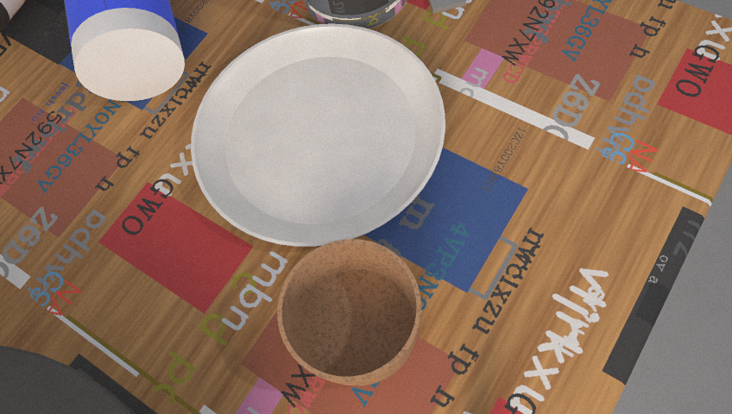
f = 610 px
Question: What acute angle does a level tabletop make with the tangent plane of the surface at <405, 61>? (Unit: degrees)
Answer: 38°.

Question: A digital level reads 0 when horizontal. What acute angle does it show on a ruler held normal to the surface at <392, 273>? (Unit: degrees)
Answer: 6°.

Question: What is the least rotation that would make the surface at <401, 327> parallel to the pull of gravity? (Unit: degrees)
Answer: 90°.

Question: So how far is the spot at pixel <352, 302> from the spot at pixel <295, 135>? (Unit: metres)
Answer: 0.101 meters.

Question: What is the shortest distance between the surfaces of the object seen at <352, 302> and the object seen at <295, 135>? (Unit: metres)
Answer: 0.009 meters.

